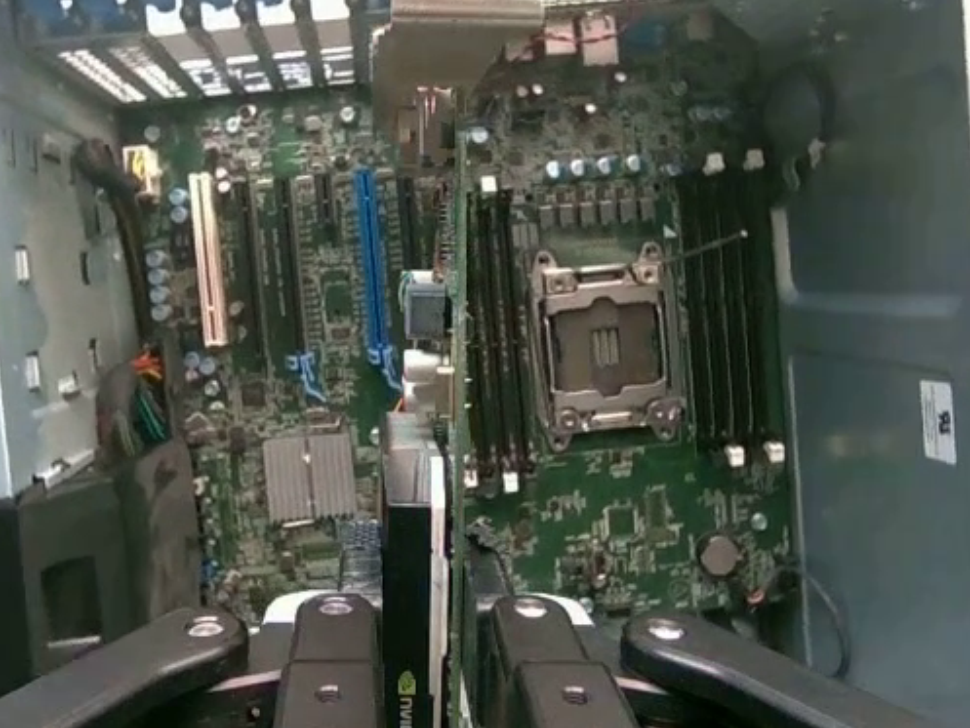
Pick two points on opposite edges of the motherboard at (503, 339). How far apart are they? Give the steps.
Real span ≈ 31.1 cm
Endpoints: (172, 395), (773, 295)
Apparent span = √((773 − 172)² + (395 − 295)²) = 609 px
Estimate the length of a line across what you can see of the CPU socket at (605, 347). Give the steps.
Real span ≈ 8.3 cm
Endpoints: (598, 267), (613, 428)
Apparent span = √((613 − 598)² + (428 − 267)²) = 162 px
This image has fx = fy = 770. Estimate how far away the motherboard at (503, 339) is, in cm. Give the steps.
Depth = focal length × real span ÷ apparent span = 770 × 31.1 ÷ 609 = 39.3 cm
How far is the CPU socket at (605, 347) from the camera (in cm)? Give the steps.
Depth = focal length × real span ÷ apparent span = 770 × 8.3 ÷ 162 = 39.5 cm
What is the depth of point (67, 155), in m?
0.323
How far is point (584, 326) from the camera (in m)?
0.393
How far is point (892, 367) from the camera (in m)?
0.312
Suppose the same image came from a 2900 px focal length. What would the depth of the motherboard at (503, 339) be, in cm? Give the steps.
Depth = focal length × real span ÷ apparent span = 2900 × 31.1 ÷ 609 = 148.1 cm
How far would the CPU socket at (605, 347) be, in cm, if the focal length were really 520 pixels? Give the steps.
Depth = focal length × real span ÷ apparent span = 520 × 8.3 ÷ 162 = 26.6 cm
